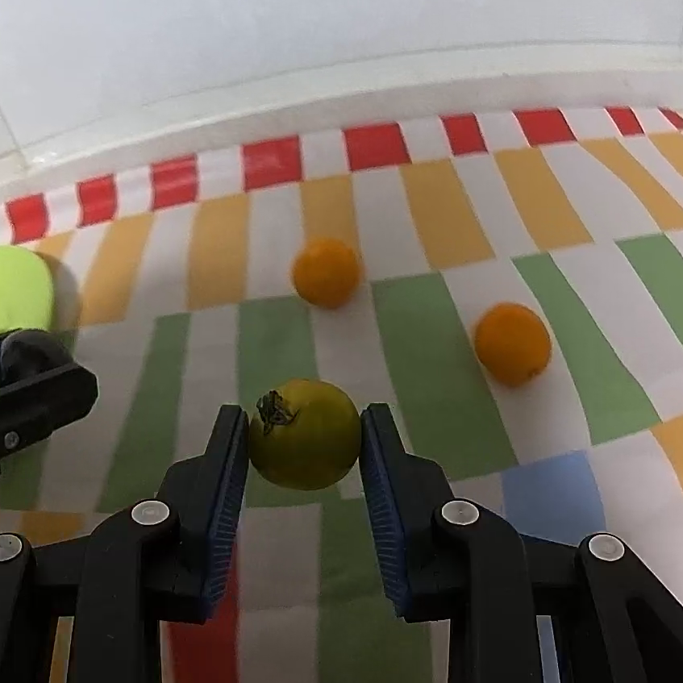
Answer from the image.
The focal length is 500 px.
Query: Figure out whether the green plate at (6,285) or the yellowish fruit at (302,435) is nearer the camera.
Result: The yellowish fruit.
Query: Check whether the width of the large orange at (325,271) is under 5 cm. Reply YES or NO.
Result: YES.
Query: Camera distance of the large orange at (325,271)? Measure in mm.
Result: Around 234 mm.
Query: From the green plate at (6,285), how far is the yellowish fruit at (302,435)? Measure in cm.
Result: Around 28 cm.
